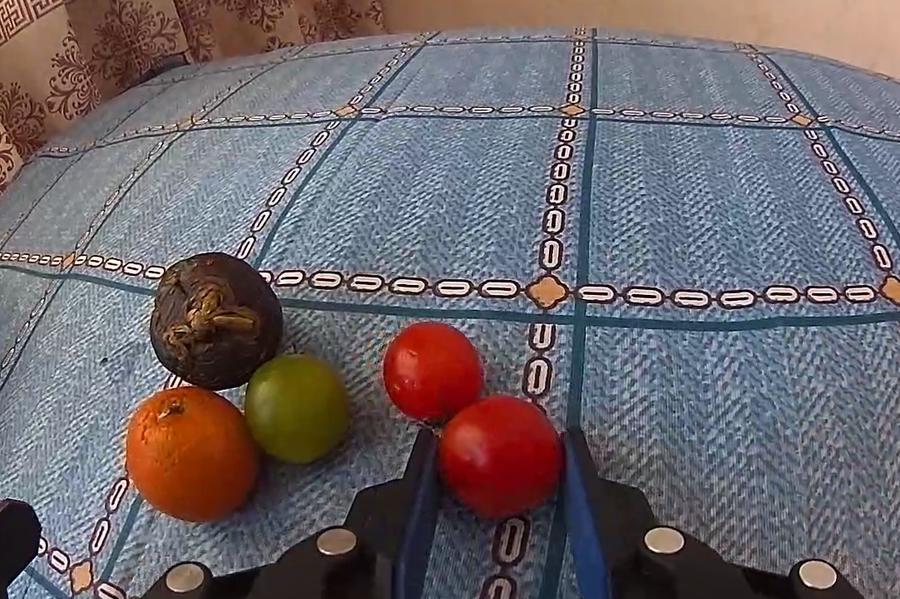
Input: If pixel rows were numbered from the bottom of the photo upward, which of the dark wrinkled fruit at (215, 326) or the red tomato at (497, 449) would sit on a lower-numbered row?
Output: the red tomato
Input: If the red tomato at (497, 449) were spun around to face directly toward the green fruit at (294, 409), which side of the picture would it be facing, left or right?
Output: left
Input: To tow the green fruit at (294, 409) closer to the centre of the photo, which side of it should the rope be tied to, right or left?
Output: right
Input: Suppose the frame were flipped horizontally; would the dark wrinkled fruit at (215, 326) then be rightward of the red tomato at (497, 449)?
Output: yes
